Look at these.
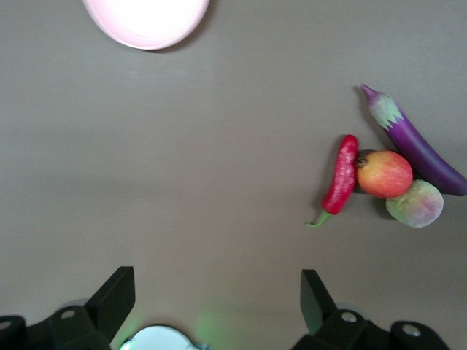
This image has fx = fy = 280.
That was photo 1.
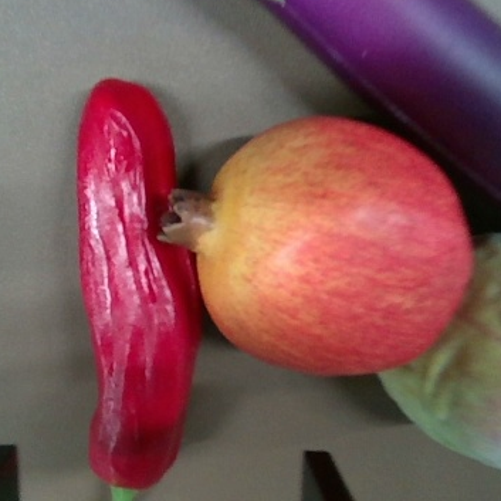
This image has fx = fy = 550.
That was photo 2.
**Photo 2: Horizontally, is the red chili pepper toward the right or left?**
Left

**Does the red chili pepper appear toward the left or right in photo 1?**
Right

